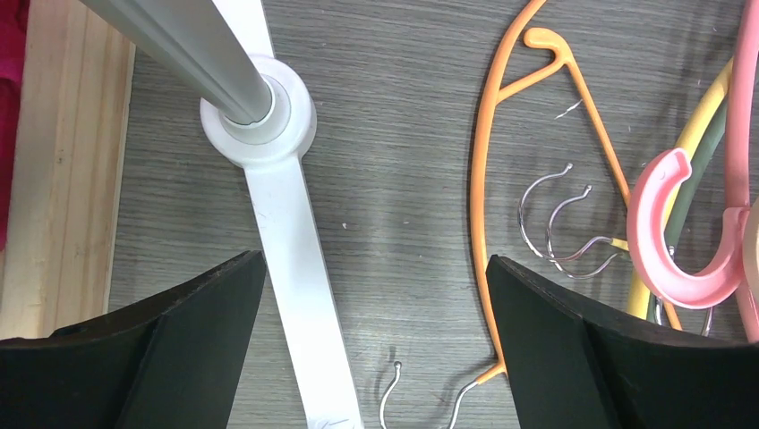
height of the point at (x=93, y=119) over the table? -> about 33 millimeters
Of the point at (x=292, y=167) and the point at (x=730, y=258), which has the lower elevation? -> the point at (x=292, y=167)
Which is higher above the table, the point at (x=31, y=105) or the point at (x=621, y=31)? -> the point at (x=31, y=105)
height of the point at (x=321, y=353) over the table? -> about 20 millimeters
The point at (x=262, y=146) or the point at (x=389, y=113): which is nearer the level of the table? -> the point at (x=389, y=113)
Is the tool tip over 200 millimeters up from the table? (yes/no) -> no
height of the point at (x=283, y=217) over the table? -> about 21 millimeters
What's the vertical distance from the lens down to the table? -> about 229 millimeters
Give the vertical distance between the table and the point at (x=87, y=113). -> about 37 millimeters
